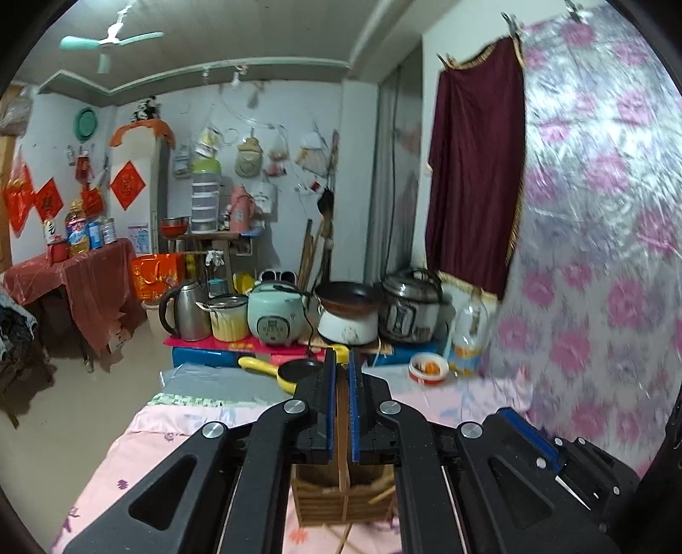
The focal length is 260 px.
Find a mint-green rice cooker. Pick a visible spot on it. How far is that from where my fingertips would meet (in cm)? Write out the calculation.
Where the fingertips would meet: pixel (342, 358), depth ≈ 13.1 cm
Mint-green rice cooker: pixel (273, 315), depth ≈ 86.0 cm
Forward = object depth - fingertip depth = 86.0 - 13.1 = 72.9 cm
Right of the fingertips ≈ -23.2 cm
Down from the fingertips ≈ 5.1 cm
Distance = sqrt(forward^2 + right^2 + down^2) = sqrt(72.9^2 + (-23.2)^2 + 5.1^2) = 76.7 cm
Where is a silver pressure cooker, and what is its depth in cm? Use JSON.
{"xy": [409, 305], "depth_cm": 91.6}
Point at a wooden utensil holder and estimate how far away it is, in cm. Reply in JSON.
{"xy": [341, 499], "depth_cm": 26.8}
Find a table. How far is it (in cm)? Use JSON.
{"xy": [179, 431], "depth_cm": 43.6}
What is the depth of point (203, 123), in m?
1.82
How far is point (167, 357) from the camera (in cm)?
145.4
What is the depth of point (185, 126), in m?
1.78
